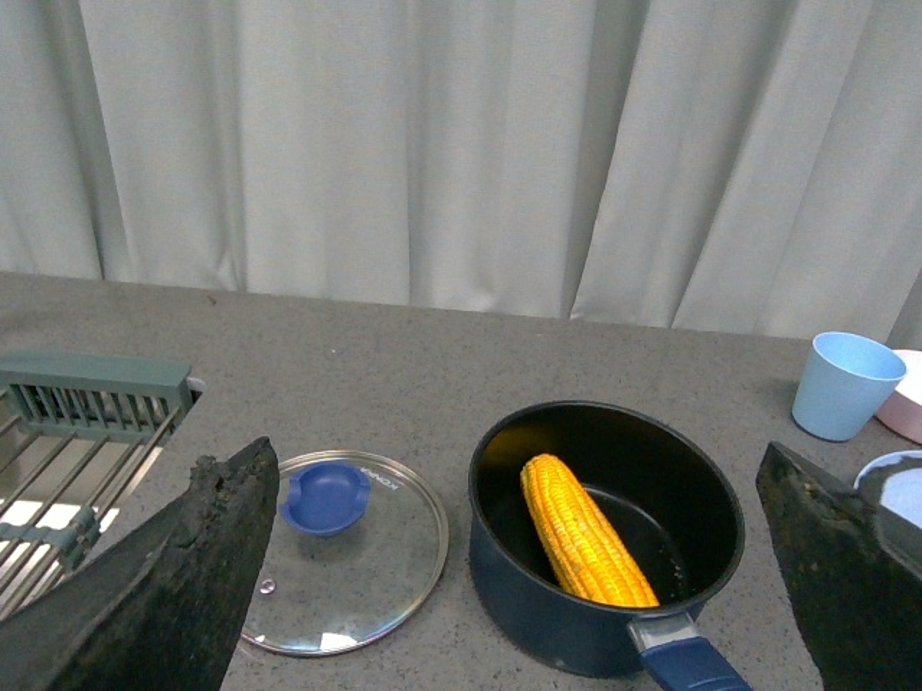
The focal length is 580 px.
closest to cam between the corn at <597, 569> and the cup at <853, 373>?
the corn

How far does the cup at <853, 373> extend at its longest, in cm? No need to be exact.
~10 centimetres

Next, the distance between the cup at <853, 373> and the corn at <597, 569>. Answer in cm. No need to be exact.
~33 centimetres

